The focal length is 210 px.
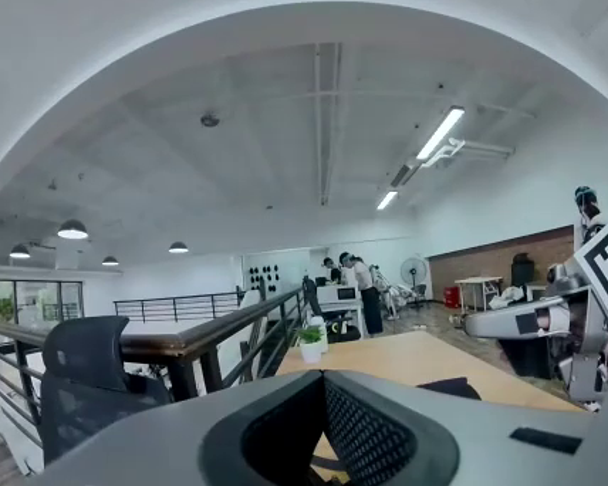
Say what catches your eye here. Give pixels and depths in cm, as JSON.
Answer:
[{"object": "potted plant", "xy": [310, 341], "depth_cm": 94.3}, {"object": "railing", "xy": [209, 333], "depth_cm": 64.1}]

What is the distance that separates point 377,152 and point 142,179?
5053 millimetres

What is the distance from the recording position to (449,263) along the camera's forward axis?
490.0cm

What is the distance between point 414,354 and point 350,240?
5.127m

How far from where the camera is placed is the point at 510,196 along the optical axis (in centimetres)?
277.3

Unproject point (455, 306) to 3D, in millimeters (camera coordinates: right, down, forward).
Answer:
(3758, 1530, 4407)

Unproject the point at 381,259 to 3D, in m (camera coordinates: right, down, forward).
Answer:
(2.140, 0.435, 5.664)

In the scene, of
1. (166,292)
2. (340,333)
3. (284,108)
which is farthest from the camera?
(166,292)

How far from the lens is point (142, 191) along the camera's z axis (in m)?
4.606

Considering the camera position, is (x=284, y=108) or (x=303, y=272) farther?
(x=303, y=272)

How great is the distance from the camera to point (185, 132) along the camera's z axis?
10.688 feet

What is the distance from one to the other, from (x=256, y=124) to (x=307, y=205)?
3.084 metres

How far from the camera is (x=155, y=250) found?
5761mm

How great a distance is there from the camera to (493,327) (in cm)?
16.0

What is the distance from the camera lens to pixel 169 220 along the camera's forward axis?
5.999 meters

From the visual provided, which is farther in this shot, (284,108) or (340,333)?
(284,108)

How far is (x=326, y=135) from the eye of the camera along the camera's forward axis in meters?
3.575

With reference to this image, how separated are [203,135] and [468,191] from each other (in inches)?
210.86
